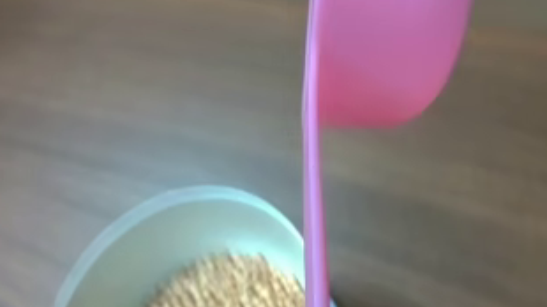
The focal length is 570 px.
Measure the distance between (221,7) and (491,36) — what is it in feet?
0.942

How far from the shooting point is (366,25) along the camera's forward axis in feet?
0.340

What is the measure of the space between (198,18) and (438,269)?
378 mm

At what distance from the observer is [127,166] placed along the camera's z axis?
543mm

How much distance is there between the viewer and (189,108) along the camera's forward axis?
0.556 m

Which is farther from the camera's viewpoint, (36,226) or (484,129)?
(36,226)

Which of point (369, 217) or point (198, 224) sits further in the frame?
point (369, 217)

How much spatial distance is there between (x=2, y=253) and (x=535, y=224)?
17.88 inches

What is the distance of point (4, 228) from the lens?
21.90 inches

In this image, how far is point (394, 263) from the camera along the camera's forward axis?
40.2 cm

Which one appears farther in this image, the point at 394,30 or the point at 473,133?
the point at 473,133

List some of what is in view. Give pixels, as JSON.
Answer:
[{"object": "clear plastic tub", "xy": [99, 306]}]

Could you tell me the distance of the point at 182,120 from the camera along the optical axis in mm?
550

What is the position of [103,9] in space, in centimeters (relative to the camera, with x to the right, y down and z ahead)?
(-19.7, -16.9, 69.1)

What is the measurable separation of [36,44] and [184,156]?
0.294 metres

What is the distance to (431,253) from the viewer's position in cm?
39.6

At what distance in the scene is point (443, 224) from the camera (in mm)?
404

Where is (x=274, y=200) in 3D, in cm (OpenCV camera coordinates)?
(0.2, 3.8, 46.6)
